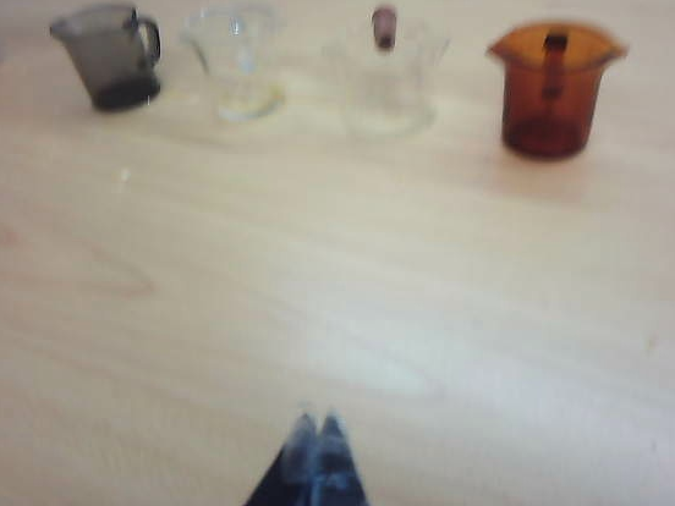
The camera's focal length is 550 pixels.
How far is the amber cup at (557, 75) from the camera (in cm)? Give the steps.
True span ≈ 7.7 cm
Endpoints: (557, 22), (557, 157)
Span in the image = 157 - 22 = 135 px
Distance = focal length · true span / span in the image = 550 · 7.7 / 135 = 31.4 cm
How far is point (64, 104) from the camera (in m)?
0.432
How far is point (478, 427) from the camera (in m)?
0.205
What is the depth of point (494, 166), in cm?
32.4
